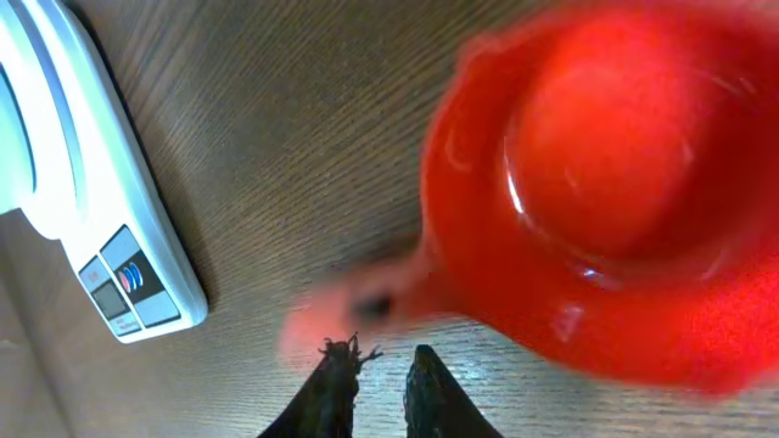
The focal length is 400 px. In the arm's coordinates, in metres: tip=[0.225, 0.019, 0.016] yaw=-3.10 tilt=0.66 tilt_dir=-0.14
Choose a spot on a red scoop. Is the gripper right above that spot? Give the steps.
Red scoop: pixel (609, 183)
Where the gripper would land: (444, 313)
Gap right in the image ≈ 0.037 m
Gap up in the image ≈ 0.045 m
Image right, in the arm's axes = (cos(yaw), sin(yaw)) = (cos(-3.10), sin(-3.10)) = (-0.999, -0.042)
Image up, in the arm's axes = (-sin(yaw), cos(yaw)) = (0.042, -0.999)
Move = gap right * image right + gap up * image up = 0.037 * (-0.999, -0.042) + 0.045 * (0.042, -0.999) = (-0.035, -0.047) m
New position = tip + move = (0.225, 0.019) + (-0.035, -0.047) = (0.190, -0.028) m
Length of the move = sqrt((-0.035)^2 + (-0.047)^2) = 0.059 m
Lined up (within 0.02 m)? 0.059 >= 0.02, so no
